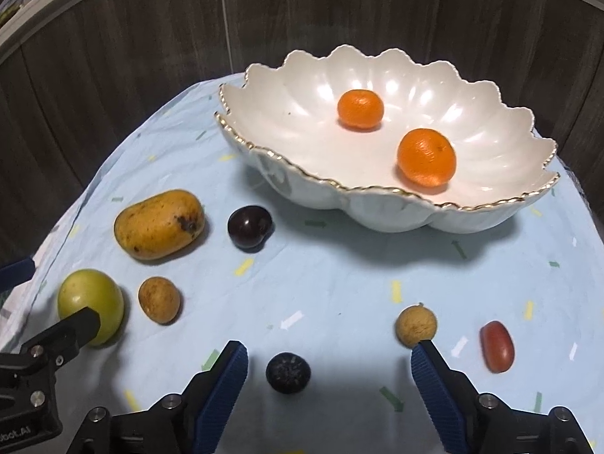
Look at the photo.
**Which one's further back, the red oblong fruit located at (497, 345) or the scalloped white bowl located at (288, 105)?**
The scalloped white bowl is the farther one.

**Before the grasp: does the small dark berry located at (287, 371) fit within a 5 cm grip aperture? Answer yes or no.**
Yes

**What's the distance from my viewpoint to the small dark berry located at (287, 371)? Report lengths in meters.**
0.126 m.

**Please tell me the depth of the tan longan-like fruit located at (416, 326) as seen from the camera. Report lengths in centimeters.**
About 13.3 cm from the camera.

